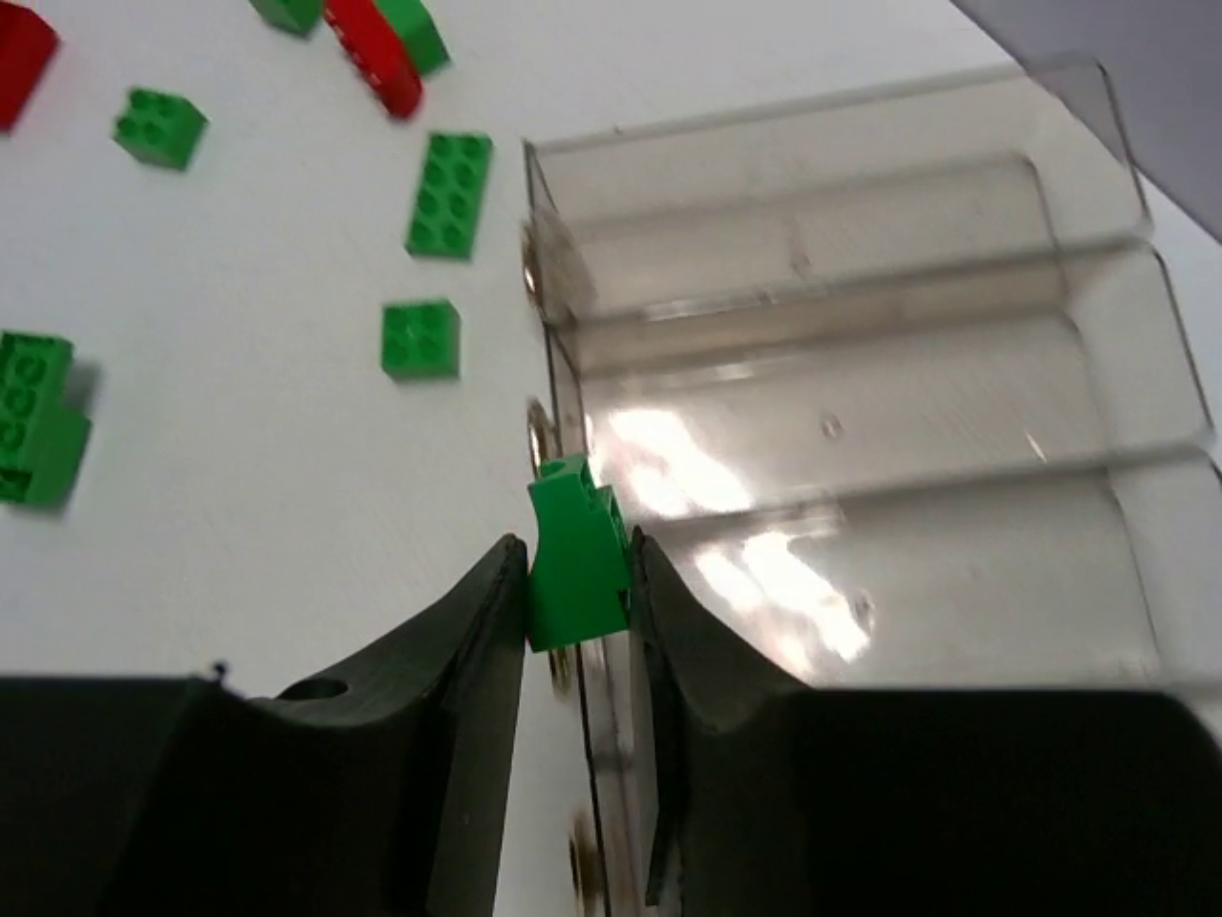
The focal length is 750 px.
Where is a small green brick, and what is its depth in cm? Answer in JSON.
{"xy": [422, 333], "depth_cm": 33.8}
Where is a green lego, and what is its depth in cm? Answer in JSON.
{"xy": [447, 195], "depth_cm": 36.1}
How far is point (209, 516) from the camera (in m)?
0.35
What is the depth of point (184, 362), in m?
0.37
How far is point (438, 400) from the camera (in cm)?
35.0
